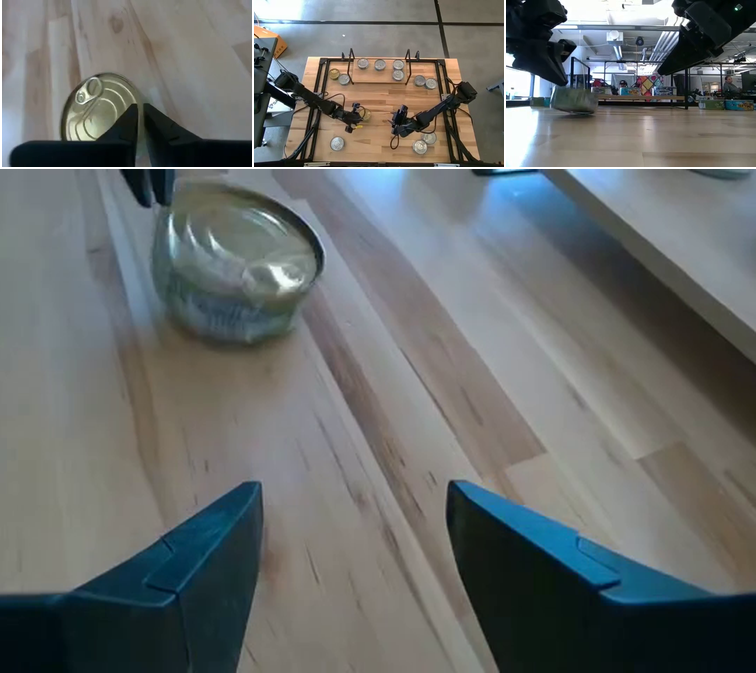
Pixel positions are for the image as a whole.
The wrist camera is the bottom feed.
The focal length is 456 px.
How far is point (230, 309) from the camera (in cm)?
21.2
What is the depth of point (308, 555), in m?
0.181
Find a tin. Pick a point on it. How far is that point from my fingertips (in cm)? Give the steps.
Where the fingertips would meet: at (362, 499), depth ≈ 10.9 cm
Tin: at (235, 254), depth ≈ 21.4 cm
Ahead = object depth - fingertip depth = 21.4 - 10.9 = 10.5 cm
Right of the fingertips ≈ -4.9 cm
Down from the fingertips ≈ -9.7 cm
Total distance = sqrt(ahead^2 + right^2 + down^2) = sqrt(10.5^2 + (-4.9)^2 + (-9.7)^2) = 15.1 cm
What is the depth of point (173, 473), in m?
0.191
